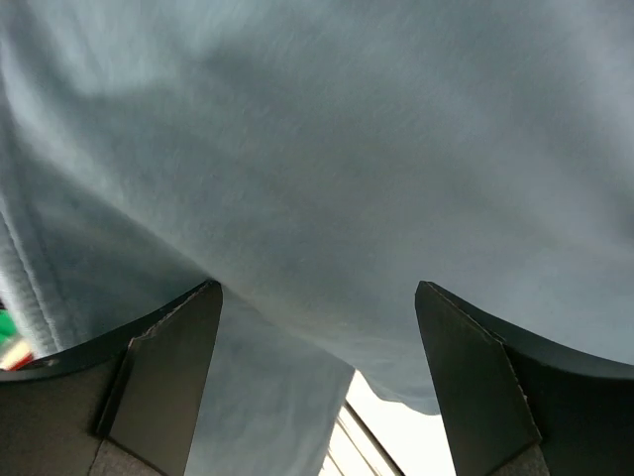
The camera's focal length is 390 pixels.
1. For the spot at 257,304 and the spot at 369,57, whose distance to the camera is larger? Tell me briefly.
Looks like the spot at 257,304.
2. Need to know the nearer one: the spot at 462,147 or the spot at 127,192. Answer in a sentence.
That would be the spot at 127,192.
3. What distance separates the spot at 197,56 from the camera? Answer in a sentence.
It's roughly 4.1 in from the lens.
4. Which one's nearer, the spot at 242,237 or the spot at 135,356? Answer in a sentence.
The spot at 135,356 is the nearer one.
